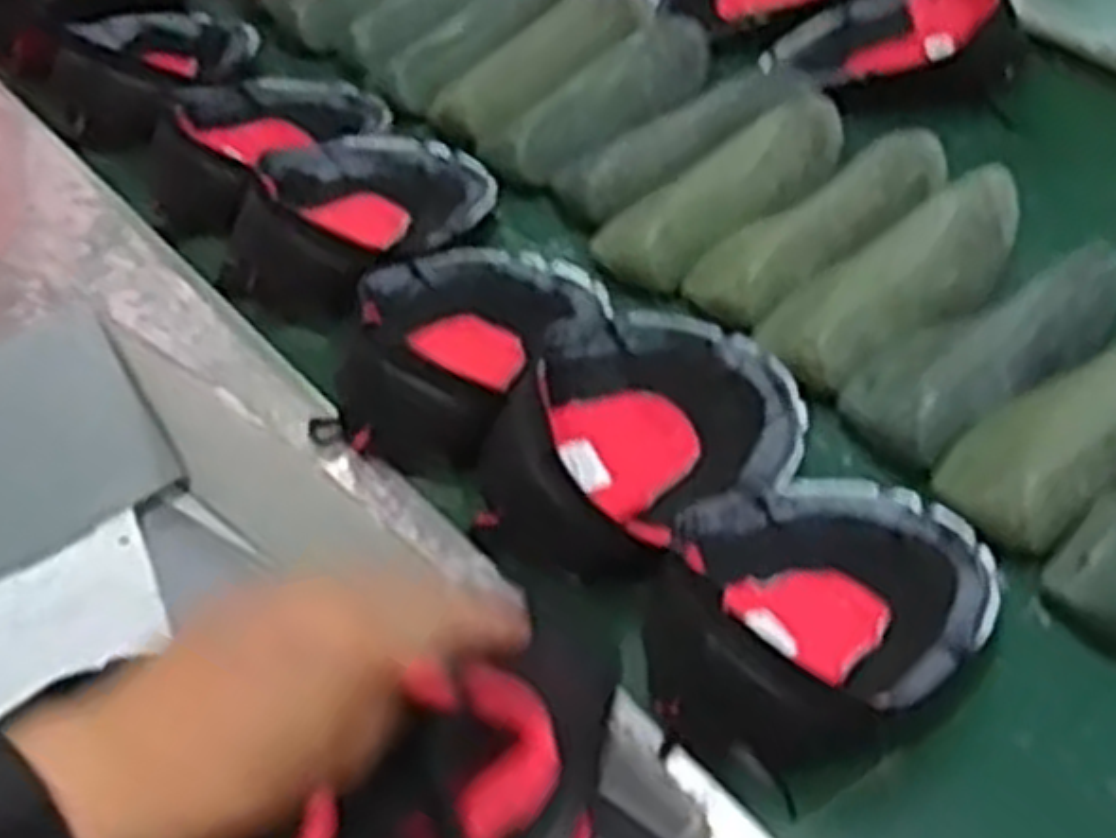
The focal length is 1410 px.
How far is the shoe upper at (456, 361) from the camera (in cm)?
105.3
